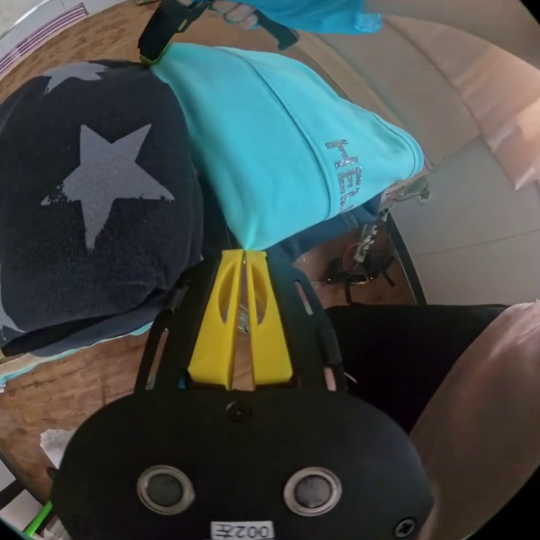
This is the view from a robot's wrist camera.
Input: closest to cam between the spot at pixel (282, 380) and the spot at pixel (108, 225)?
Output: spot at pixel (282, 380)
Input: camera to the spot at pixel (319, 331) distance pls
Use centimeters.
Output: 7.8
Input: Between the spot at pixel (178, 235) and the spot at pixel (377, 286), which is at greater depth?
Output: spot at pixel (377, 286)
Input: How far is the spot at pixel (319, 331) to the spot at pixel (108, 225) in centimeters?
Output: 12.7
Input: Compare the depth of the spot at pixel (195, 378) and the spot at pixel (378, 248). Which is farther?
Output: spot at pixel (378, 248)
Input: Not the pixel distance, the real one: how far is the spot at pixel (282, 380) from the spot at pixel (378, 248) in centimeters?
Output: 120.2
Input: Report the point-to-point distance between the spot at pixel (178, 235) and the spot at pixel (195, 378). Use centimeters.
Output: 9.7
